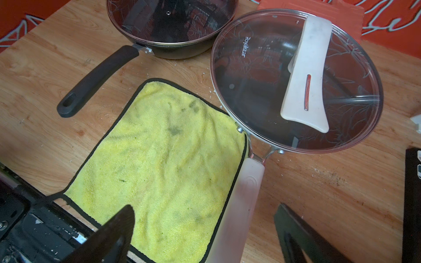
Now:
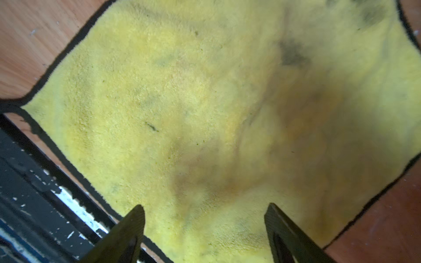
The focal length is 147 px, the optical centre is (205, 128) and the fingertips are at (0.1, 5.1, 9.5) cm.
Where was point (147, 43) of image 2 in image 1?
[117, 147]
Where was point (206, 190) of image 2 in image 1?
[153, 202]
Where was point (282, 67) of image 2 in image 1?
[172, 136]
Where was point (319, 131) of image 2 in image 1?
[197, 154]
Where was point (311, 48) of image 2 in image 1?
[182, 126]
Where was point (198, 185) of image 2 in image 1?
[148, 200]
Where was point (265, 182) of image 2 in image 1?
[181, 186]
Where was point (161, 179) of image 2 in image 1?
[130, 204]
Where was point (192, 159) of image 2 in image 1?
[143, 188]
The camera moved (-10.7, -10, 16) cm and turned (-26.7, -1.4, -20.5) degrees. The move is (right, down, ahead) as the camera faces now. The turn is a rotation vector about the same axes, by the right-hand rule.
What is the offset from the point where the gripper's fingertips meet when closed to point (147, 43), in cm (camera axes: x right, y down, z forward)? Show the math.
In image 1: (117, 147)
Lens distortion: small
Corrected for the turn = (117, 147) rotated by (26.7, 1.4, 20.5) degrees = (125, 43)
Parallax in x = 125 − 147 = -22 px
Pixels from centre = 125 − 205 = -80 px
Depth = (focal length × move right − pixels from centre × move ahead) ÷ parallax = (147 × (-10.7) − (-80) × 16) ÷ (-22) = (-1572.9 − (-1280)) ÷ (-22) = -292.9 ÷ (-22) = 13.3 cm
Right of the camera ≈ -5.2 cm
Down from the camera ≈ -7.2 cm
Offset = (right, down, depth) − fingertips = (-5.2, -7.2, 13.3) − (0.1, 5.1, 9.5) = (-5.3, -12.3, 3.8) cm
Is that point where the fingertips would close? no
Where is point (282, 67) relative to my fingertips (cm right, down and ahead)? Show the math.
In image 1: (172, 136)
Lens distortion: small
Corrected for the turn = (172, 136) rotated by (26.7, 1.4, 20.5) degrees = (185, 52)
Parallax in x = 185 − 282 = -97 px
Pixels from centre = 185 − 205 = -20 px
Depth = (focal length × move right − pixels from centre × move ahead) ÷ parallax = (147 × (-10.7) − (-20) × 16) ÷ (-97) = (-1572.9 − (-320)) ÷ (-97) = -1252.9 ÷ (-97) = 12.9 cm
Right of the camera ≈ 6.7 cm
Down from the camera ≈ -4.9 cm
Offset = (right, down, depth) − fingertips = (6.7, -4.9, 12.9) − (0.1, 5.1, 9.5) = (6.6, -10.0, 3.4) cm
Is that point where the fingertips would close? no
